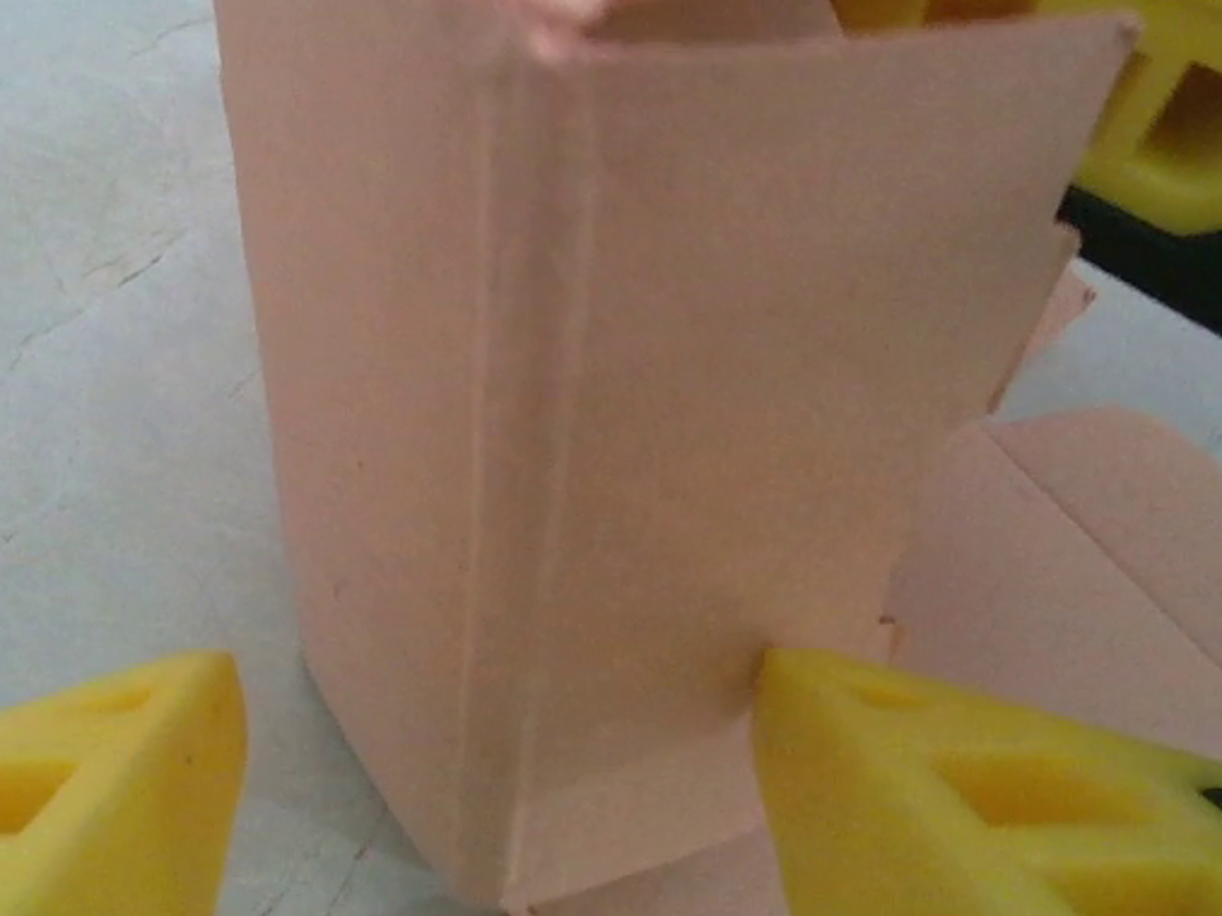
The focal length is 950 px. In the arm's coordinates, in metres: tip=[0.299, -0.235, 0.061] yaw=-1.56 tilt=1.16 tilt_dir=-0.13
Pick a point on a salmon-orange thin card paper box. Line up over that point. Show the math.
Salmon-orange thin card paper box: pixel (644, 268)
Spot straight below the gripper: (498, 701)
Error right in the image ≈ -0.007 m (measured in the arm's xy plane; from this camera angle, the point appears right of the landing spot)
Error up in the image ≈ 0.009 m
Image right, in the arm's axes = (cos(yaw), sin(yaw)) = (cos(-1.56), sin(-1.56)) = (0.011, -1.000)
Image up, in the arm's axes = (-sin(yaw), cos(yaw)) = (1.000, 0.011)
Move = error right * image right + error up * image up = -0.007 * (0.011, -1.000) + 0.009 * (1.000, 0.011) = (0.009, 0.007) m
Goal = tip + move = (0.299, -0.235) + (0.009, 0.007) = (0.308, -0.228) m
Length of the move = sqrt(0.009^2 + 0.007^2) = 0.011 m
Lined up to begin with (within 0.02 m)? 0.011 < 0.02, so yes
